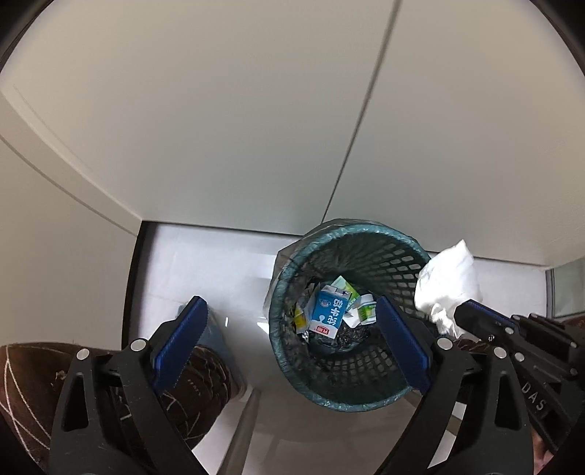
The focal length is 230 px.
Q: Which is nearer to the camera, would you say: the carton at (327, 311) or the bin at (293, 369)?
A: Should be the bin.
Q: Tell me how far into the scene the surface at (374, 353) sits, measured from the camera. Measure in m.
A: 0.402 metres or so.
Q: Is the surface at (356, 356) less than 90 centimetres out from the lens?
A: yes
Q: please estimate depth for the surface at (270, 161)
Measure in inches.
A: Looks like 9.2 inches.
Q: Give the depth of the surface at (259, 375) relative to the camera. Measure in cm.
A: Its depth is about 47.9 centimetres.
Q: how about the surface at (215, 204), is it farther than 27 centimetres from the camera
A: yes
